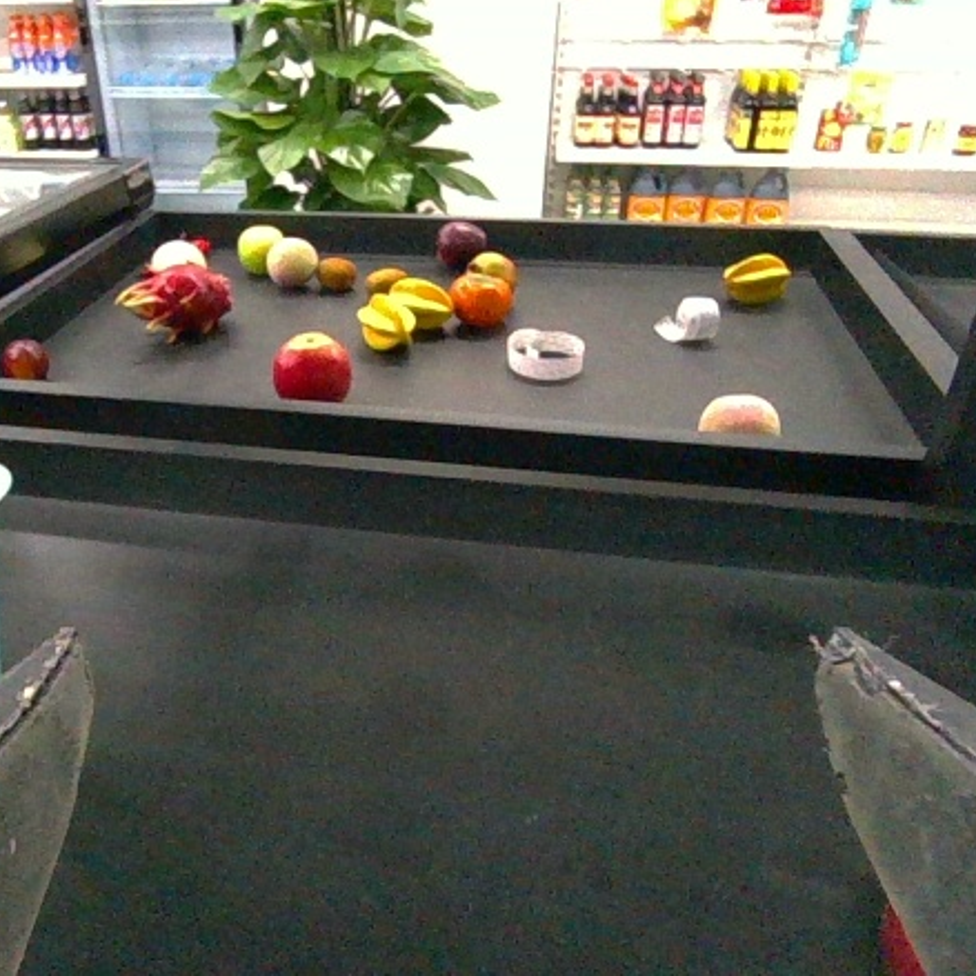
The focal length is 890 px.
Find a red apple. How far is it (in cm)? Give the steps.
Pixel: (310, 363)
Edges: (274, 366), (350, 366)
Size in pixels = 350 - 274 = 76 px
True size ~ 8.8 cm
Depth = focal length * true size / size in pixels = 890 * 8.8 / 76 = 103.1 cm
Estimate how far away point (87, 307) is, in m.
1.30
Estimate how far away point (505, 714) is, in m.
0.64
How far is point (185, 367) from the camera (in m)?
1.14
